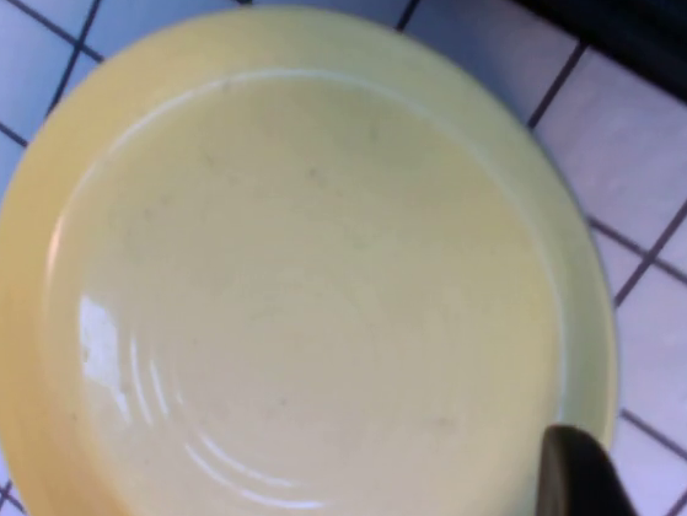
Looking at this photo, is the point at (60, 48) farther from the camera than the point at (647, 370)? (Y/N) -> Y
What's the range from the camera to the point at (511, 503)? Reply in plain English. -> The point at (511, 503) lies at roughly 24 centimetres from the camera.
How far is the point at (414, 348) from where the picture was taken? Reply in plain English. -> In camera coordinates, the point at (414, 348) has a depth of 25 centimetres.
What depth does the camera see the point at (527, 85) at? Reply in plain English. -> From the look of it, the point at (527, 85) is 23 centimetres from the camera.
